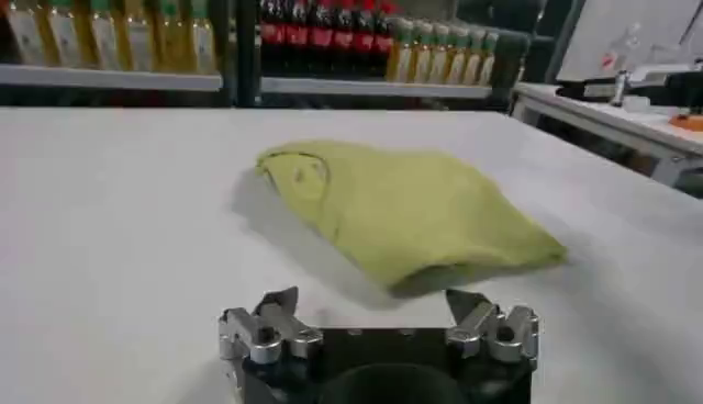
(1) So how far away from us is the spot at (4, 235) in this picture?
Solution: I'd say 0.258 m.
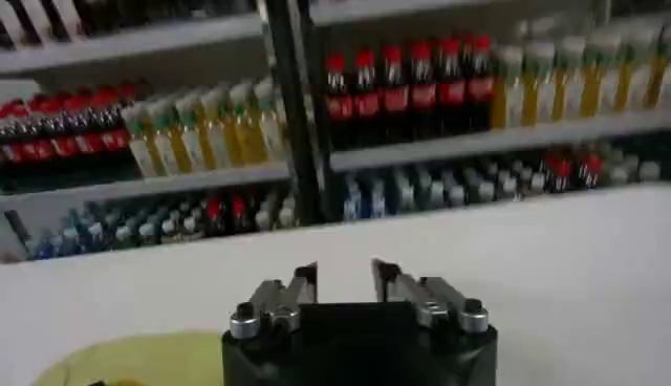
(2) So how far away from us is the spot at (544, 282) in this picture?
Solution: I'd say 0.296 m.
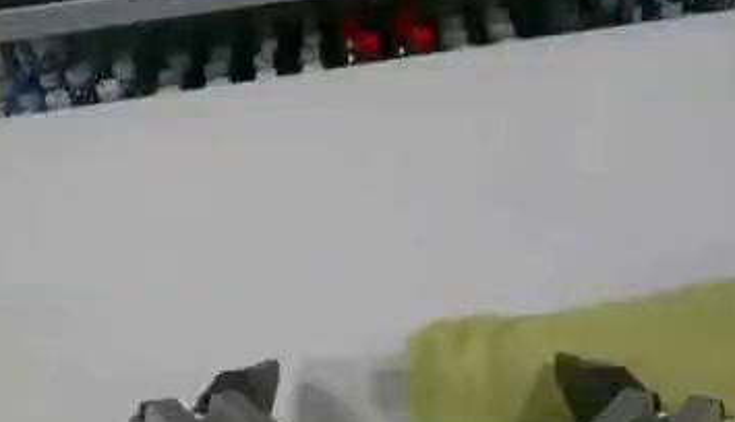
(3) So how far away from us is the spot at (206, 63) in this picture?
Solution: I'd say 1.061 m.
